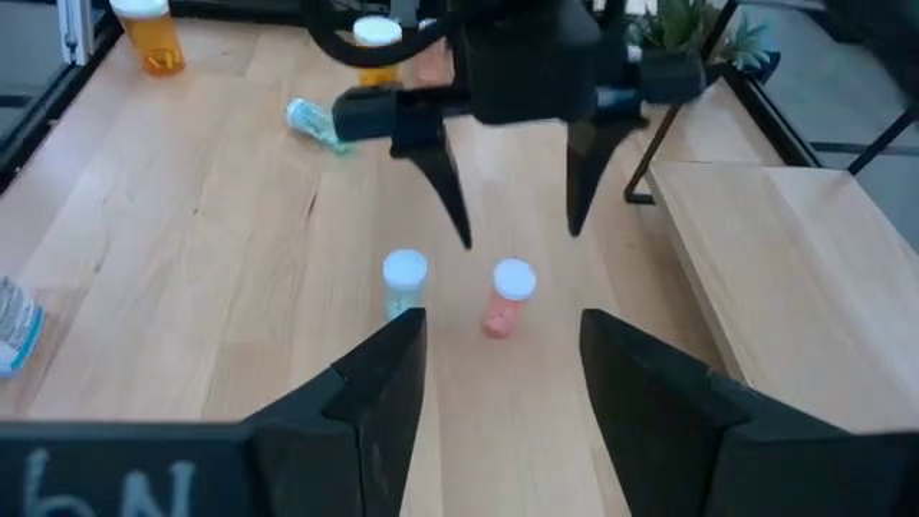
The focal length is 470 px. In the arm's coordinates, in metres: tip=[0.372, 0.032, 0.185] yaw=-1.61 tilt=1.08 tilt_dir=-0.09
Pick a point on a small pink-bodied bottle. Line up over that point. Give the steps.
Small pink-bodied bottle: pixel (514, 277)
Going straight down, the gripper lands: below the image
Error right in the image: about 0.035 m
Error up in the image: about 0.120 m
Image right, in the arm's axes = (cos(yaw), sin(yaw)) = (cos(-1.61), sin(-1.61)) = (-0.039, -0.999)
Image up, in the arm's axes = (-sin(yaw), cos(yaw)) = (0.999, -0.039)
Move = error right * image right + error up * image up = 0.035 * (-0.039, -0.999) + 0.120 * (0.999, -0.039) = (0.119, -0.040) m
Target = tip + move = (0.372, 0.032) + (0.119, -0.040) = (0.491, -0.008) m
Distance to move = sqrt(0.119^2 + (-0.040)^2) = 0.126 m
Lined up to begin with (within 0.02 m)? 0.126 >= 0.02, so no
